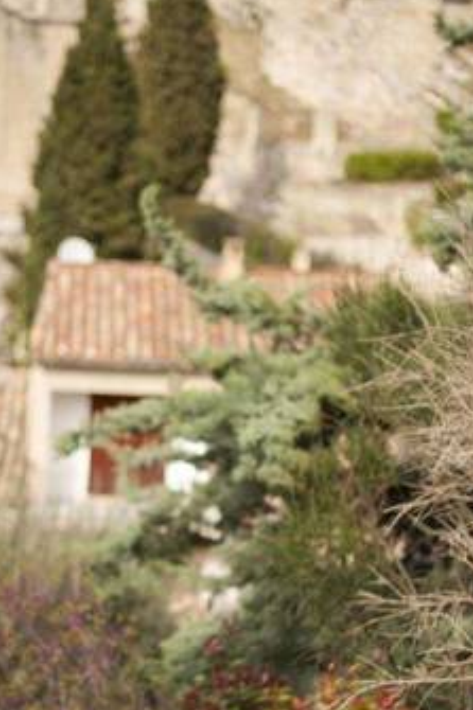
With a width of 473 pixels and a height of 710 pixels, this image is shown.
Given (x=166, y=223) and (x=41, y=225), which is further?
(x=41, y=225)

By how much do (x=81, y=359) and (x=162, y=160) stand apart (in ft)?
65.4

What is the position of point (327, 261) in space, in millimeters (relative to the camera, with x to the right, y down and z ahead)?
(2001, -2046, 42528)

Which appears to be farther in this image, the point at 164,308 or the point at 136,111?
the point at 136,111

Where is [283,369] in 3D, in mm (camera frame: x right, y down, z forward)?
(343, 110, 14163)

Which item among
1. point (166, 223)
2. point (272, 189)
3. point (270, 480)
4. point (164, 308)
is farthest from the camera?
point (272, 189)

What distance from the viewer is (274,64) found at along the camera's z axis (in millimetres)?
50317

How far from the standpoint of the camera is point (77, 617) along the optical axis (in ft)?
51.7

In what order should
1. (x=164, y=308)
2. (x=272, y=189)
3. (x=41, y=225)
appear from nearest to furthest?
(x=164, y=308) → (x=41, y=225) → (x=272, y=189)

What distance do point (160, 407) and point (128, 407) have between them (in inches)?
14.0

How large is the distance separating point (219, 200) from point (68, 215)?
8.31m

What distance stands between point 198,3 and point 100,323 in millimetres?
23315

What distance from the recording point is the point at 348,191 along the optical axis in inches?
1778

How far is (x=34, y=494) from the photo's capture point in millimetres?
22979

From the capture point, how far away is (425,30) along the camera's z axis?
51.1 meters

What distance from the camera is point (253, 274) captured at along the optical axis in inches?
969

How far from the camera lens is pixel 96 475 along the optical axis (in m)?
23.9

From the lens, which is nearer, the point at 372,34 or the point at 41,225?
the point at 41,225

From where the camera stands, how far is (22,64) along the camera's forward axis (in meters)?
45.8

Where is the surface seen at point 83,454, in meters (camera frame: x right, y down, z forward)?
(-1.90, 1.24, 23.86)

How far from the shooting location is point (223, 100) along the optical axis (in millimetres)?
47525

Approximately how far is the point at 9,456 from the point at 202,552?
797 centimetres

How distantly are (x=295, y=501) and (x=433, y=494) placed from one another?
12.6ft
